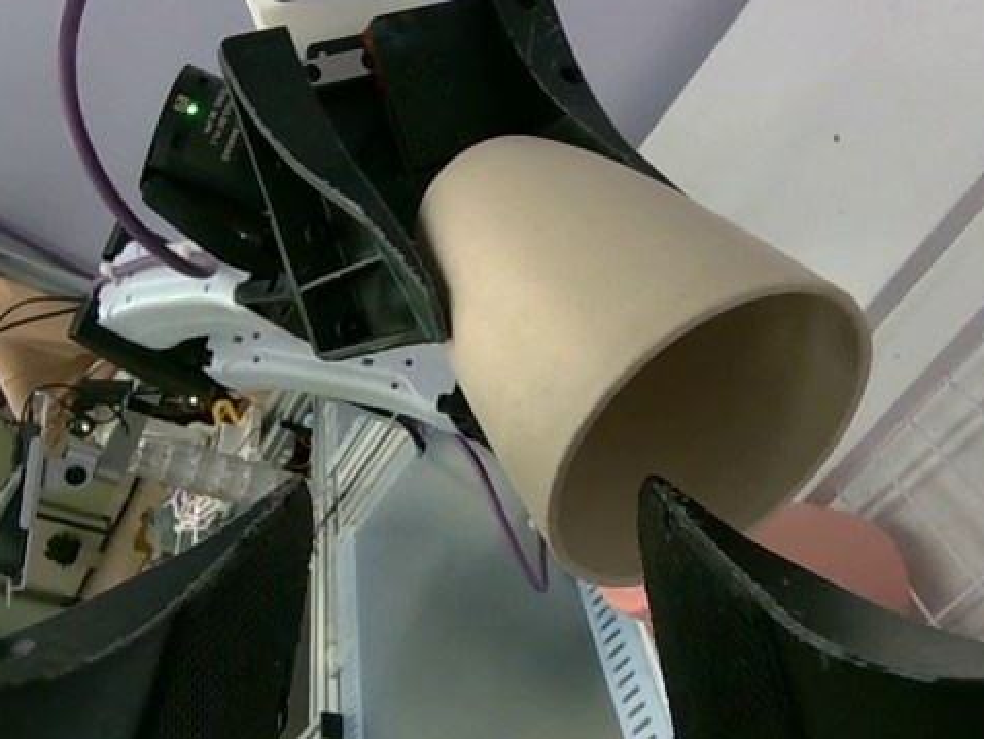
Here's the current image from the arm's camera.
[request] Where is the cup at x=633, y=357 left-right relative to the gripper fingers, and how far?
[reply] 27 millimeters to the right
